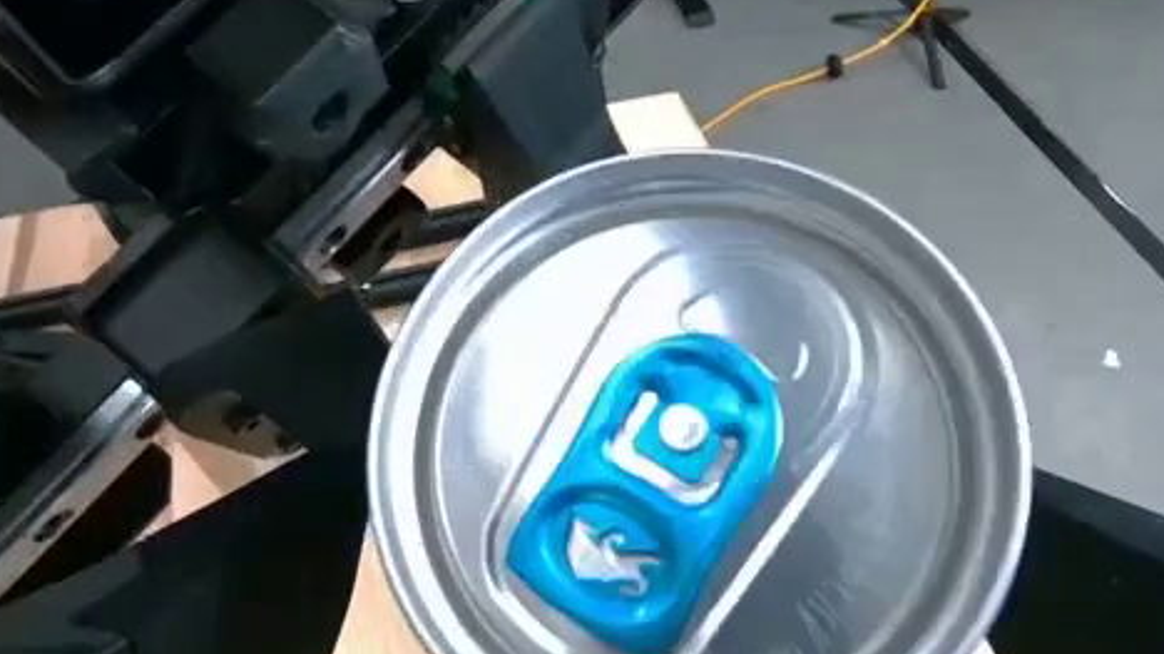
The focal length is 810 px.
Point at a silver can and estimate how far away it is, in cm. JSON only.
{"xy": [705, 461], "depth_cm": 6.2}
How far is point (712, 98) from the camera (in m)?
2.11
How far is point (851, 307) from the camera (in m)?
0.07
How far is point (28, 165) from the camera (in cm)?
192.5
